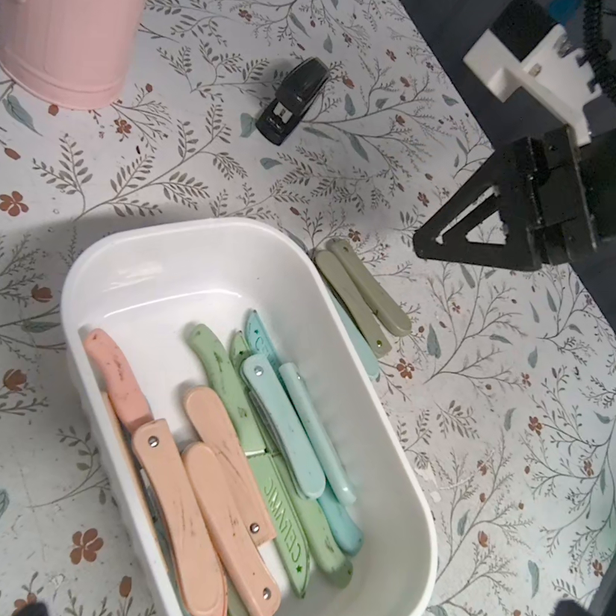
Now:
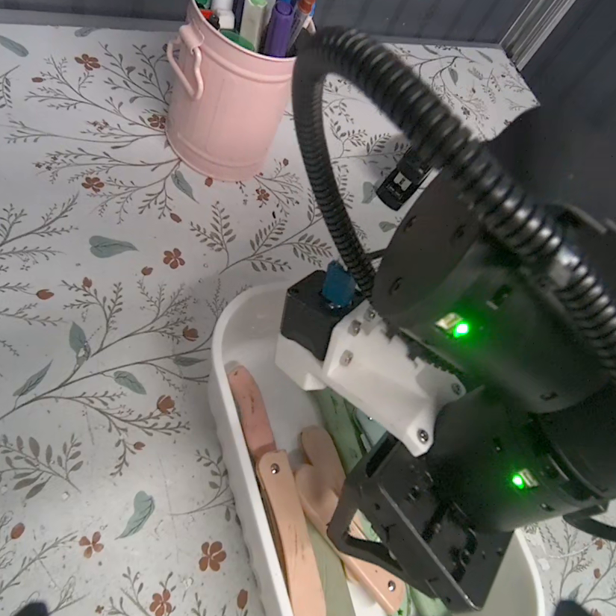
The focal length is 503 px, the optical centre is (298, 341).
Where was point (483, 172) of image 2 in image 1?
moved
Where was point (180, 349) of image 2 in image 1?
[29, 313]
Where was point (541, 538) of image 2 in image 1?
[432, 472]
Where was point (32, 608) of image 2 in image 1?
on the gripper
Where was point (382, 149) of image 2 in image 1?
[260, 77]
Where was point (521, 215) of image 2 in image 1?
moved
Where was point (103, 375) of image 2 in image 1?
out of view
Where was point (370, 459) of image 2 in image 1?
moved
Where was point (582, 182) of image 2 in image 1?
moved
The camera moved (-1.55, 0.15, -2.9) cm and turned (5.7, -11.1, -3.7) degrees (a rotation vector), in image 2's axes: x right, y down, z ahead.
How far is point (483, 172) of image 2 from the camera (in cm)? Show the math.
Match in image 1: it moved, so can't triangulate
Depth ≈ 10.8 cm
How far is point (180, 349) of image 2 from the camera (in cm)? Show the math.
Match in image 1: (29, 313)
Lens distortion: small
With the camera's turn undone = (29, 313) rotated by (-5.7, 11.1, 3.7) degrees = (145, 350)
Parallax in x = 145 - 180 = -35 px
Pixels from centre = 145 - 298 = -153 px
Depth = (focal length × move right - pixels from centre × move ahead) / parallax = (503 × (-1.55) - (-153) × (-2.9)) / (-35) = (-779.65 - 443.7) / (-35) = -1223.35 / (-35) = 35.0 cm
